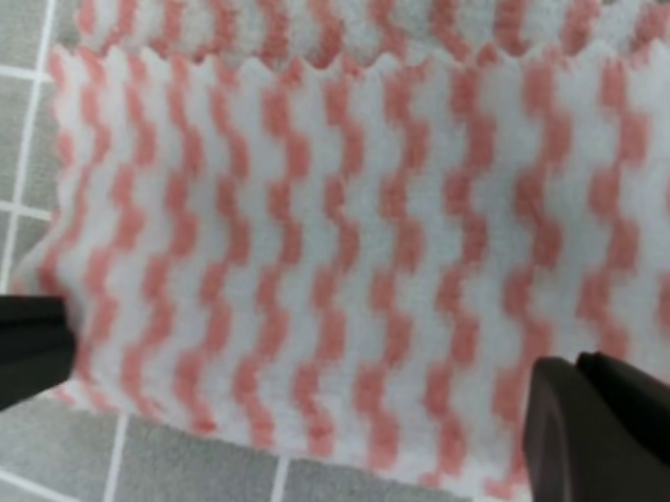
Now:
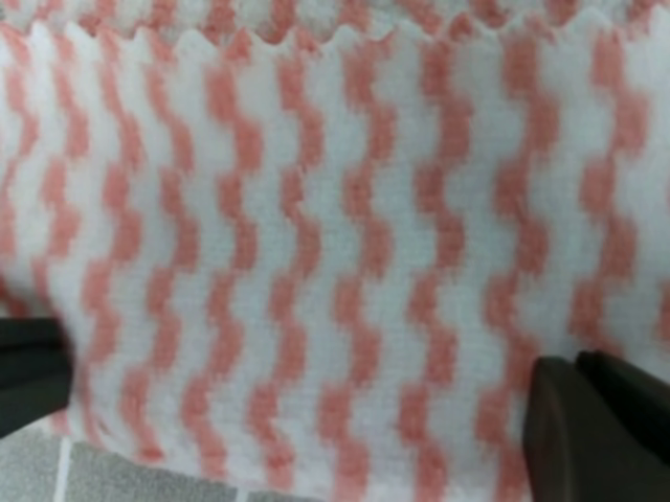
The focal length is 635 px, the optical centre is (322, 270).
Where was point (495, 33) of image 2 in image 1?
[517, 61]
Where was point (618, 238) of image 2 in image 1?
[620, 241]
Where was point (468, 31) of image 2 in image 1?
[493, 59]
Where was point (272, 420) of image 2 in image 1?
[314, 396]
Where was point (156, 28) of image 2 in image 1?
[218, 53]
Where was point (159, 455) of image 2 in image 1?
[213, 427]
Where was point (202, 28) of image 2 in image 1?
[259, 54]
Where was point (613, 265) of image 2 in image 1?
[616, 264]
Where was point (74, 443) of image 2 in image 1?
[130, 421]
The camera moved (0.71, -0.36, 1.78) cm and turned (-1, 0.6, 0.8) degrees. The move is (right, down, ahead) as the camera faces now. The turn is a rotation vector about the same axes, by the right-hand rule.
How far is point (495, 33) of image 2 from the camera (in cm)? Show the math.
Match in image 1: (517, 61)
Lens distortion: small
With the camera's turn undone = (517, 61) rotated by (1, -0.6, -0.8) degrees = (508, 47)
Shift in y = 47 - 33 = 14 px
Pixels from centre = 47 - 270 = -223 px
Depth = (focal length · move down - pixels from centre · move ahead) / shift = (635 · (-0.36) - (-223) · 1.78) / 14 = (-228.6 - (-396.94)) / 14 = 168.34 / 14 = 12.0 cm
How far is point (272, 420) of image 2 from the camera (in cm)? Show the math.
Match in image 1: (314, 396)
Lens distortion: small
With the camera's turn undone = (314, 396) rotated by (1, -0.6, -0.8) degrees = (309, 385)
Shift in x = 309 - 272 = 37 px
Pixels from centre = 309 - 322 = -13 px
Depth = (focal length · move right - pixels from centre · move ahead) / shift = (635 · 0.71 - (-13) · 1.78) / 37 = (450.85 - (-23.14)) / 37 = 473.99 / 37 = 12.8 cm
